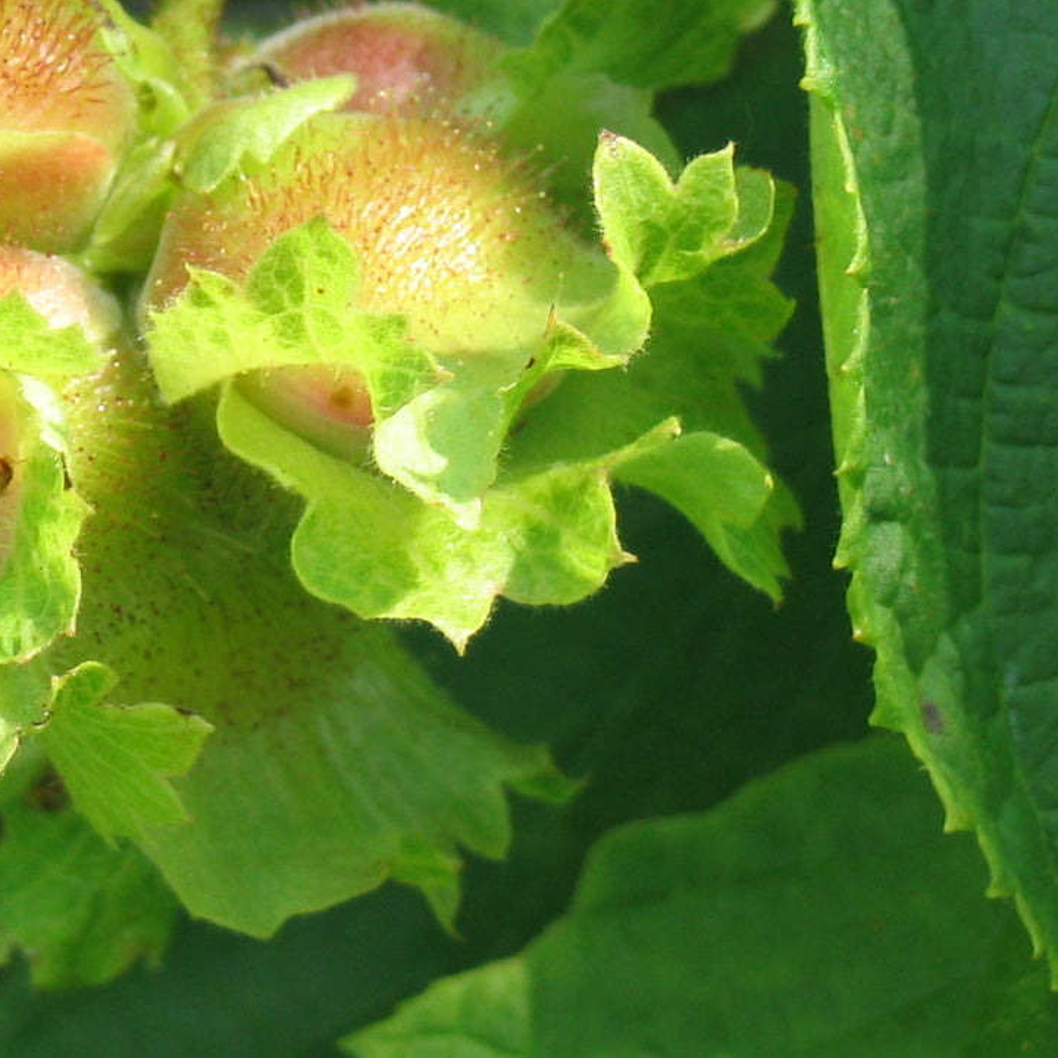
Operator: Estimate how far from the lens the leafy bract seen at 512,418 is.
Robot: 11.0 cm, roughly.
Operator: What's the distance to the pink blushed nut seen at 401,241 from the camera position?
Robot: Looks like 11.6 cm.
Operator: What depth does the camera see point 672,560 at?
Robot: Roughly 15.3 cm.
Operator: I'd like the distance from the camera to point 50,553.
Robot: Somewhere near 11.0 cm.
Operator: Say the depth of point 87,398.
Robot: Roughly 11.5 cm.
